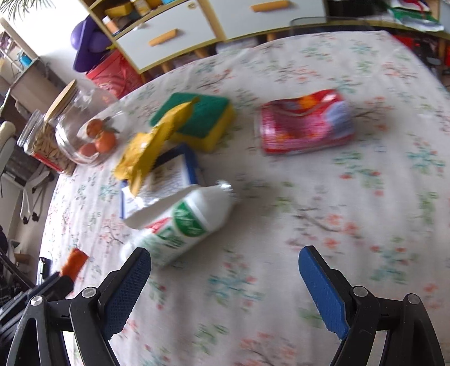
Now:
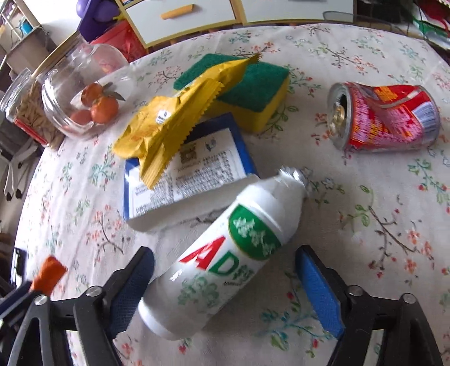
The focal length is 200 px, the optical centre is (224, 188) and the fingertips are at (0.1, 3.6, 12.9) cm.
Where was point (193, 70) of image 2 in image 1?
[162, 110]
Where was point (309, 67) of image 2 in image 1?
[256, 88]
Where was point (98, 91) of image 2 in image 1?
[98, 128]
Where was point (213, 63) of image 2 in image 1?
[174, 104]
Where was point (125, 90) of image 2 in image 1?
[120, 123]
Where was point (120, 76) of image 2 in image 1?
[116, 110]
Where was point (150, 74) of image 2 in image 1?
[138, 108]
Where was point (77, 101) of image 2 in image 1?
[83, 133]
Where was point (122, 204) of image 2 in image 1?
[120, 211]
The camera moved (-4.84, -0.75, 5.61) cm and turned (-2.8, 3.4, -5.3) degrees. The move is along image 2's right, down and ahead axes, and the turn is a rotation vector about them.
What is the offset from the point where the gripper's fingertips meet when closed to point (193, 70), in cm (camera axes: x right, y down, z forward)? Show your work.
Same point in image 1: (162, 110)
Lens distortion: too large to triangulate
Depth by eye ~ 15.2 cm
Right of the camera ~ -2.7 cm
Down from the camera ~ -10.4 cm
Offset = (right, down, depth) - fingertips = (-2.7, -10.4, 15.2) - (0.1, 3.6, 12.9) = (-2.8, -14.0, 2.3) cm
Would the fingertips close on that exact spot? no
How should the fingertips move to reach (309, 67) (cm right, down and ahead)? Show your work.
Same point in image 1: (256, 88)
Lens distortion: too large to triangulate
Depth by eye ~ 16.5 cm
Right of the camera ~ 8.8 cm
Down from the camera ~ -12.5 cm
Offset = (right, down, depth) - fingertips = (8.8, -12.5, 16.5) - (0.1, 3.6, 12.9) = (8.7, -16.1, 3.6) cm
Would the fingertips close on that exact spot? no
